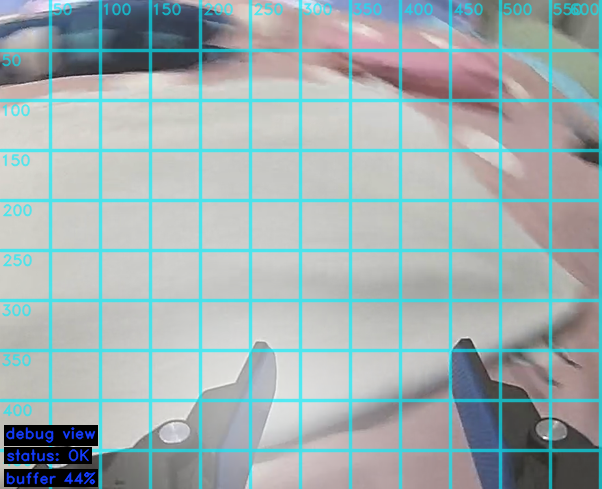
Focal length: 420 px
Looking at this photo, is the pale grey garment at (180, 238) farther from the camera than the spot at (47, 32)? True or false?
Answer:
false
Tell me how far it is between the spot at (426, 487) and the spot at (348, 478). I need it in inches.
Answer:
1.3
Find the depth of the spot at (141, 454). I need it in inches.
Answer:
2.7
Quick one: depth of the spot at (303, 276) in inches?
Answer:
8.1
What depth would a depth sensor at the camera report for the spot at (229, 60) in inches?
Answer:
17.0
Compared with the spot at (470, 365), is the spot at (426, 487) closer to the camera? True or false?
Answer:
false
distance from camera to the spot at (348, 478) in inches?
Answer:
5.8
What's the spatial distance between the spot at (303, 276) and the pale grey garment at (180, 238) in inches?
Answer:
2.7
